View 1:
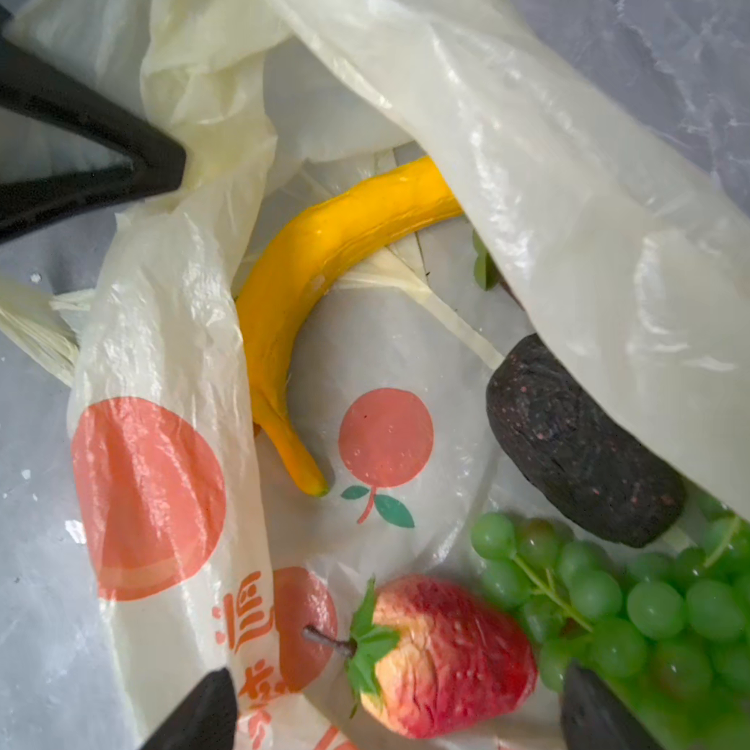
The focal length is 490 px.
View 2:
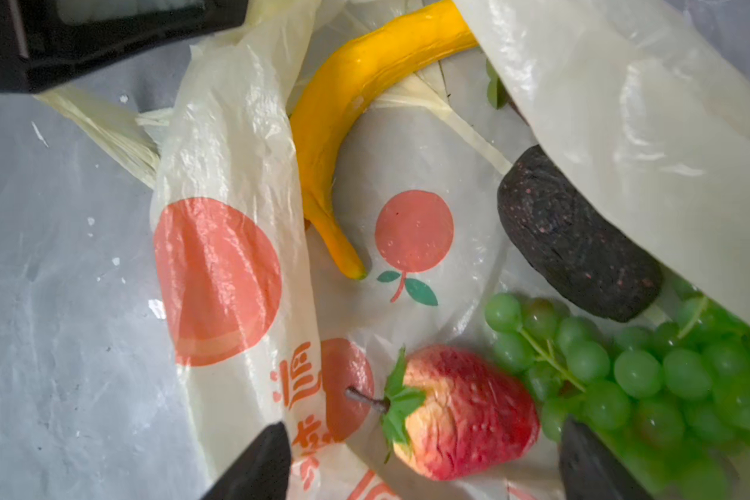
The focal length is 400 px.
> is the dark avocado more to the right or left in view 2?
right
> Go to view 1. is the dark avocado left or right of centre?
right
